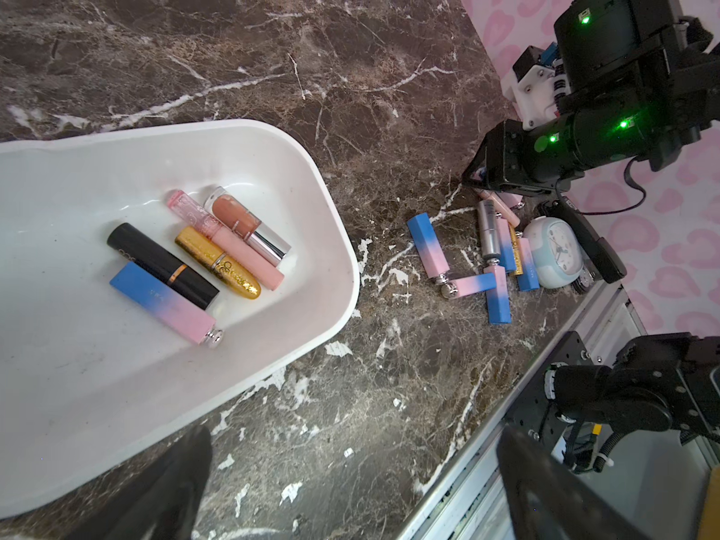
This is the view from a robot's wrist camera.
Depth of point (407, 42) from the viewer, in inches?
17.7
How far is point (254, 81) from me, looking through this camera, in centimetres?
31.0
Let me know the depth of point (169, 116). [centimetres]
26.2
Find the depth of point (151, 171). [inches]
8.4
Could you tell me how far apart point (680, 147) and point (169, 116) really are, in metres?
0.419
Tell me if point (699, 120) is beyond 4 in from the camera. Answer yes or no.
yes
